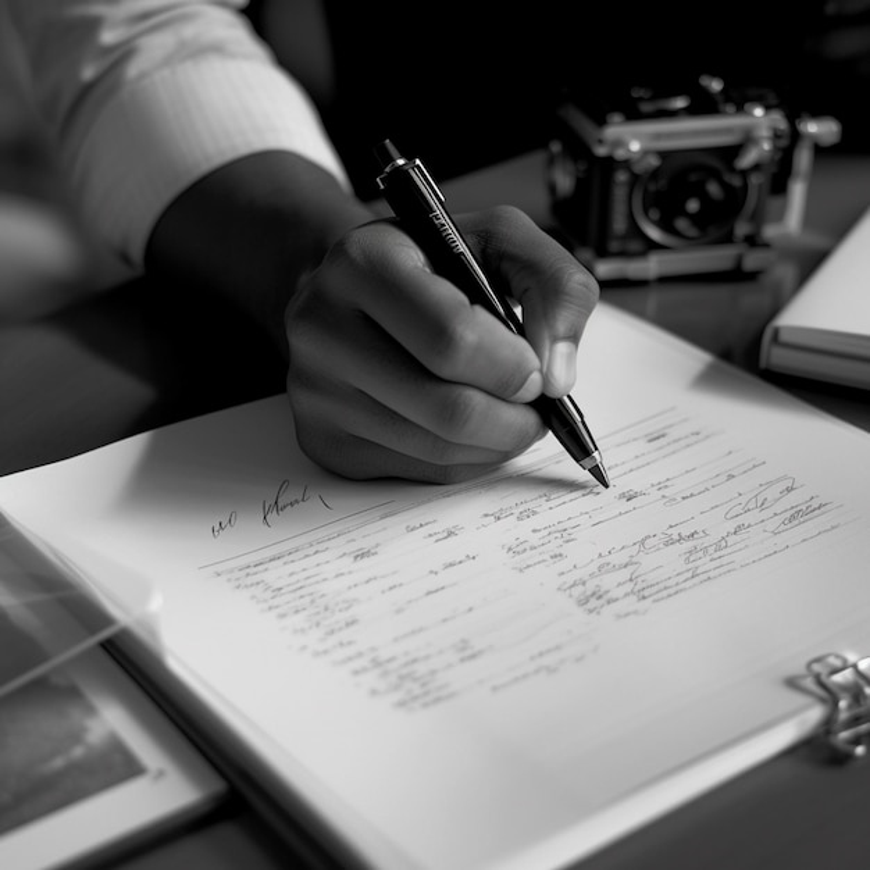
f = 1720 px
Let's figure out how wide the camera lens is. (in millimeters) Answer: 50 millimetres.
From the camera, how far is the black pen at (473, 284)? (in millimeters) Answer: 581 millimetres.
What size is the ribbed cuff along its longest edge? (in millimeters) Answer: 107 millimetres.
